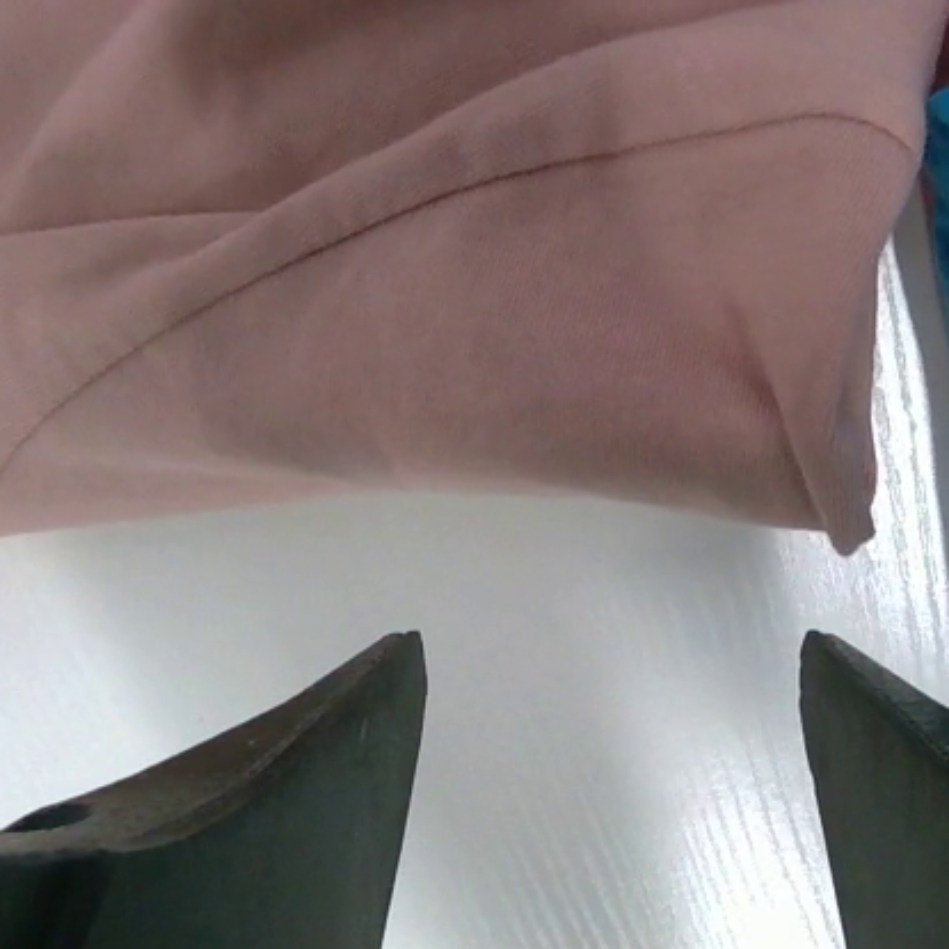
pointing line of jaws within 20 millimeters of the shirt located at (447, 298)
Answer:
No
Looking at this photo, what's the depth of the shirt located at (447, 298)?
Answer:
141 millimeters
